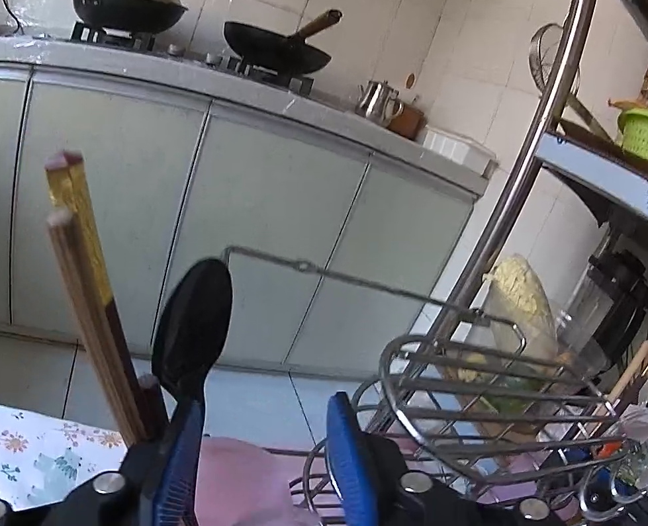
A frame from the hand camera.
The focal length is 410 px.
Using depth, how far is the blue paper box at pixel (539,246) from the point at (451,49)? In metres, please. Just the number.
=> No blue paper box in this image.
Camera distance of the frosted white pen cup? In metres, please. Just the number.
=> No frosted white pen cup in view.
Locate the floral cloth and estimate the distance from the camera (metres).
=> (10,461), 0.214m
Point to a black spoon, then give the depth in metres.
=> (192,322), 0.125m
Estimate how far from the lens the point at (492,136) is. In metres, please. Just the number.
=> 1.111
